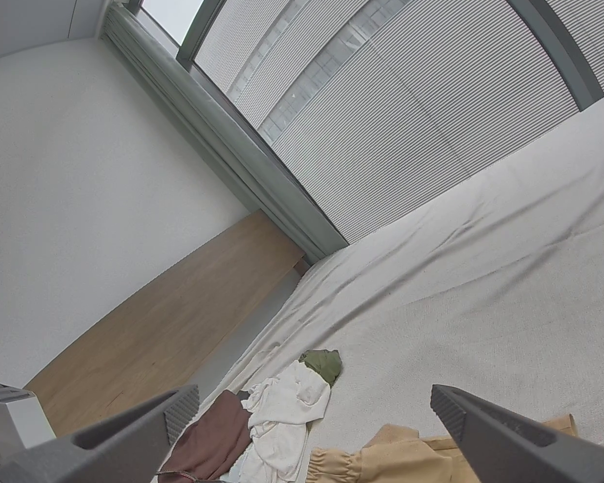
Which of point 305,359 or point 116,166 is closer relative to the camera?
point 305,359

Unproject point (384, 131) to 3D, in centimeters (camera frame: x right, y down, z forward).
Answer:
(36.9, -50.8, 107.7)

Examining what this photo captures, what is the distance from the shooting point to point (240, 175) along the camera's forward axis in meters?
1.400

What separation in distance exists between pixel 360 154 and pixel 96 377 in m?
1.441

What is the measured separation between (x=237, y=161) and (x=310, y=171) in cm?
40.6

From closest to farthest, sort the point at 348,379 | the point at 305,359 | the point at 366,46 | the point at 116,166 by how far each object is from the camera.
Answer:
the point at 348,379, the point at 305,359, the point at 366,46, the point at 116,166

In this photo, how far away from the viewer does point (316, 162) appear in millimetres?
1327

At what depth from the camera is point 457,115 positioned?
0.888 m

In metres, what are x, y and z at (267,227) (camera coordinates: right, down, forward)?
(-0.198, -0.083, 1.465)

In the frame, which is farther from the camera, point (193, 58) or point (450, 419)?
point (193, 58)

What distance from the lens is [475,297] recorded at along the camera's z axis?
356 mm

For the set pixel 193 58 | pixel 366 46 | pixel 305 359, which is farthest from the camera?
pixel 193 58

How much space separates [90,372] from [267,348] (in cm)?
65.3

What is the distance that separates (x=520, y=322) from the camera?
25.1cm

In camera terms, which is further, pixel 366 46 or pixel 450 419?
pixel 366 46

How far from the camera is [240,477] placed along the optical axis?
12.39 inches

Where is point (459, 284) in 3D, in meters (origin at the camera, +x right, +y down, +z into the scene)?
(0.292, 0.076, 0.412)

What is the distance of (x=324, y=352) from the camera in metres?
0.497

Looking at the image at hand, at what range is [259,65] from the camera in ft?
3.996

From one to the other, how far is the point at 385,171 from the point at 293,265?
0.713 metres

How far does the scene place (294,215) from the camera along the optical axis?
1.387m

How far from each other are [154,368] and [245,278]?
579 millimetres

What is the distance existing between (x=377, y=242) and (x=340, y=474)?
95.7 centimetres
